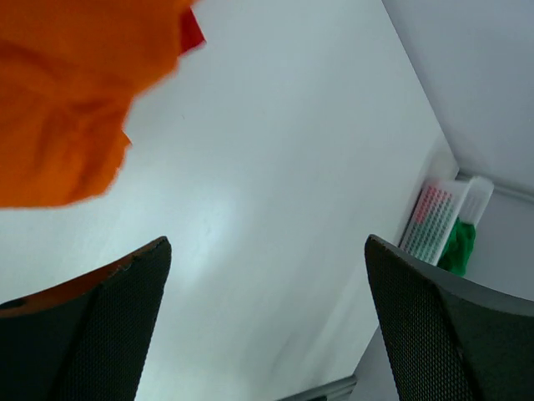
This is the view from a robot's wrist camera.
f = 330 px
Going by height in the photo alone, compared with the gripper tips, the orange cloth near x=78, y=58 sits higher.
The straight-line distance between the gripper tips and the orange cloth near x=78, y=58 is 0.141 meters.
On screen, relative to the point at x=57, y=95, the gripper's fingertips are lower.
